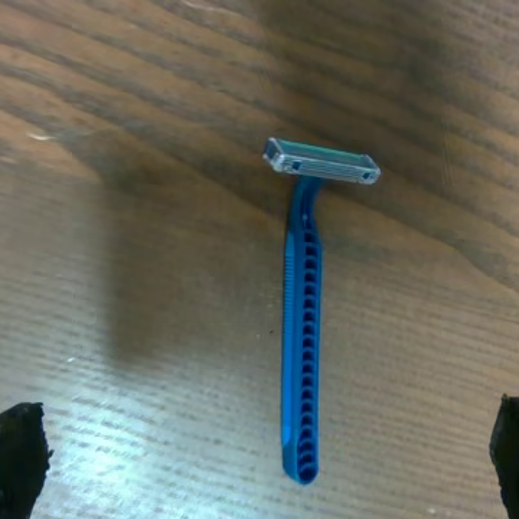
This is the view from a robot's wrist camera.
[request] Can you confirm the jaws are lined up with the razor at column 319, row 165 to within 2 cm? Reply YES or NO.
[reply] NO.
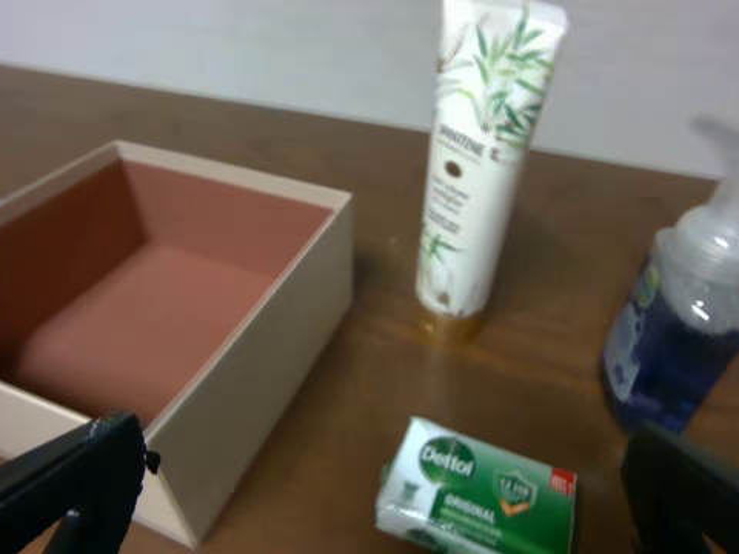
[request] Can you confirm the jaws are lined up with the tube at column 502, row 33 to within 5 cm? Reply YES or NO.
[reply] NO.
